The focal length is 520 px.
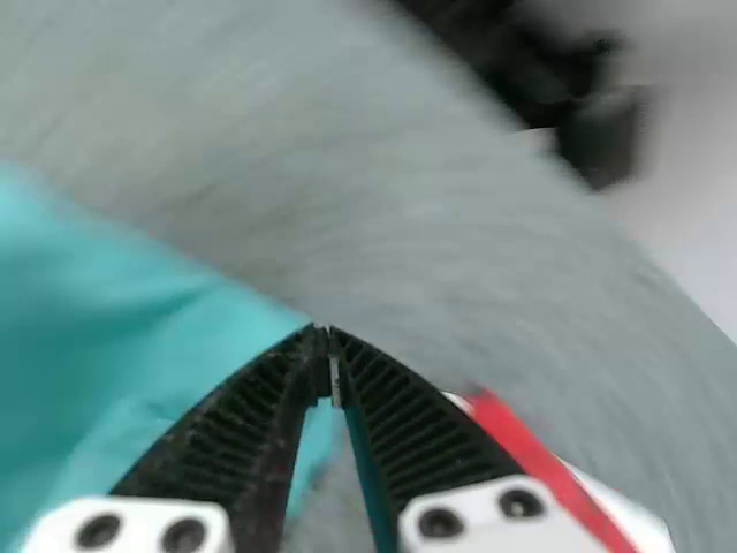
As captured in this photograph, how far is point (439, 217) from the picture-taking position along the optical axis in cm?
32.7

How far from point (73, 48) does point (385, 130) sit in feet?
0.56

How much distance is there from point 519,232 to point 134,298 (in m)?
0.24

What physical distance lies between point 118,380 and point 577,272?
0.30 meters

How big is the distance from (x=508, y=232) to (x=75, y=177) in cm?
25.4

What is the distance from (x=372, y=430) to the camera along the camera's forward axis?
0.10m

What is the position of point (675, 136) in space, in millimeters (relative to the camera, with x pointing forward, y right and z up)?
(863, 516, 219)

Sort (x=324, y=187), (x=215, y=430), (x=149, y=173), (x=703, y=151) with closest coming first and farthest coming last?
(x=215, y=430) → (x=149, y=173) → (x=324, y=187) → (x=703, y=151)

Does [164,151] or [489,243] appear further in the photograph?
[489,243]

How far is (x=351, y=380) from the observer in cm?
11.3

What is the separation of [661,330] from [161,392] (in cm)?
34.7

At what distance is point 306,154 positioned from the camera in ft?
0.97

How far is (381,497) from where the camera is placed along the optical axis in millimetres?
86

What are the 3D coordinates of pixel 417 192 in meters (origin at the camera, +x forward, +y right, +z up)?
(0.324, 0.035, 0.048)

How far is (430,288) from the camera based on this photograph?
1.017 ft

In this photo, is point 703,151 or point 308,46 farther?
point 703,151

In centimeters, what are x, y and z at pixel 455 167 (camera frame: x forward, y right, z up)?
(34.3, 6.2, 6.7)

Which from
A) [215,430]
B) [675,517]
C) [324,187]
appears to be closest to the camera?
[215,430]

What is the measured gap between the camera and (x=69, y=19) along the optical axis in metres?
0.26

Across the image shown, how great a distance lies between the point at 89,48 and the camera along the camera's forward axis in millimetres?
259

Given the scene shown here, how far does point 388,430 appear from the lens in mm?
97

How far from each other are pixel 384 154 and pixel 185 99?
0.382 ft

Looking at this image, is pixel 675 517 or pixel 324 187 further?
pixel 675 517
